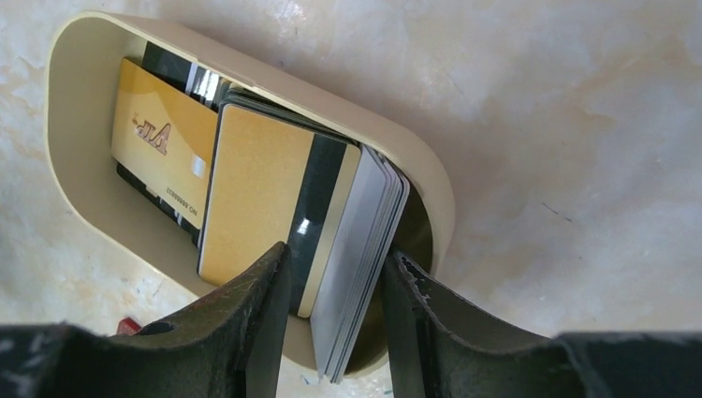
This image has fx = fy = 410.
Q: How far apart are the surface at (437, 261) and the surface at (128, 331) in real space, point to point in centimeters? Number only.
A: 24.5
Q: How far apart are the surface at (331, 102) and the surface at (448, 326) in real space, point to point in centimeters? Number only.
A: 9.7
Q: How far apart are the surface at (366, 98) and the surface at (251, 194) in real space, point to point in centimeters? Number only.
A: 6.1
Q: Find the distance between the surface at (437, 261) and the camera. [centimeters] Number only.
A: 13.0
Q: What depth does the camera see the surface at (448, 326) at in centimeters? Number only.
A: 7.5
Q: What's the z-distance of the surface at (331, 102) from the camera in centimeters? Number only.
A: 14.8
